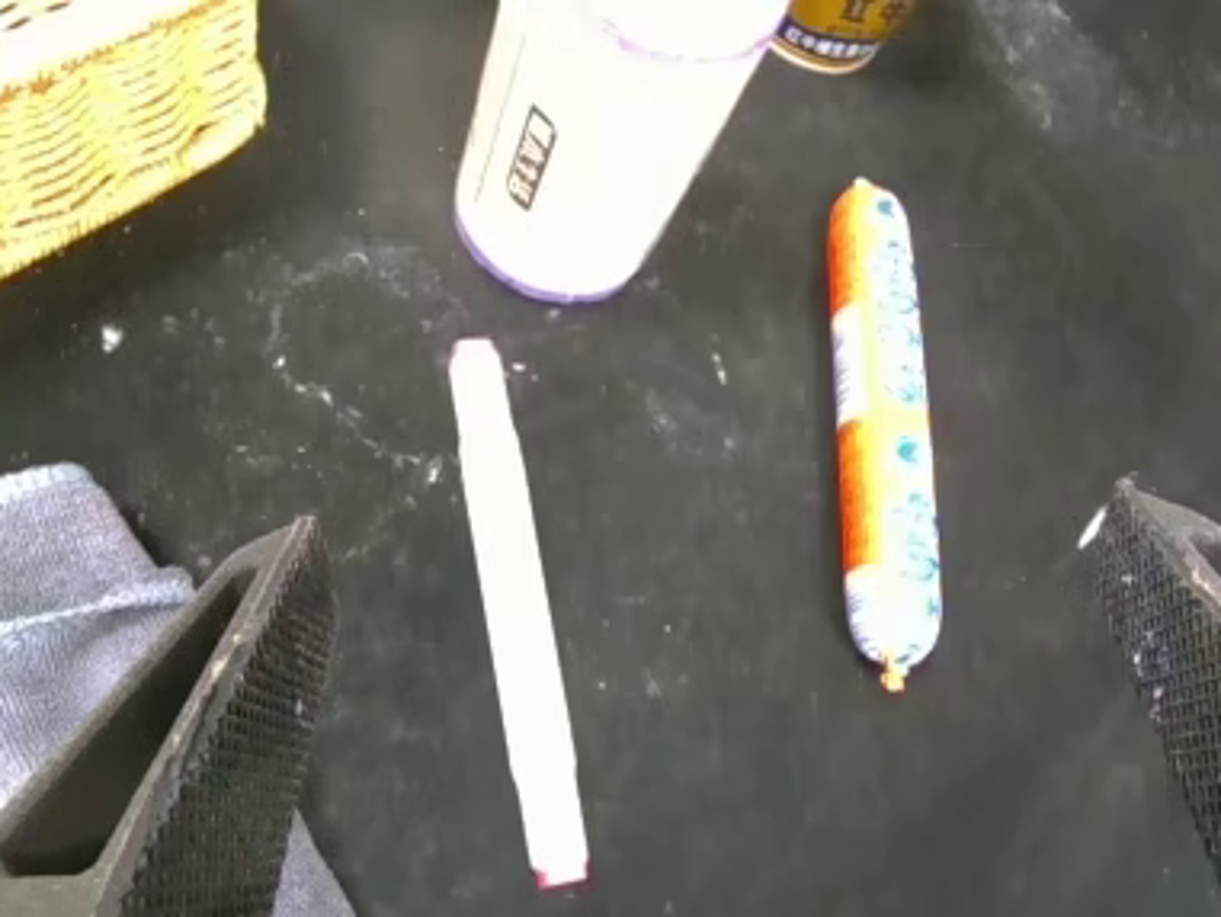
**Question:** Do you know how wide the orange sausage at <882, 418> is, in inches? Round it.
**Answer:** roughly 1 inch

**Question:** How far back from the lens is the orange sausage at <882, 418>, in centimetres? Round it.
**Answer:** roughly 32 centimetres

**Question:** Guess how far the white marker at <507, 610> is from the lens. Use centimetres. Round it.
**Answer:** roughly 28 centimetres

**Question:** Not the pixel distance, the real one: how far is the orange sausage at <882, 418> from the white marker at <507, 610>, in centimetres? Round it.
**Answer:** roughly 13 centimetres

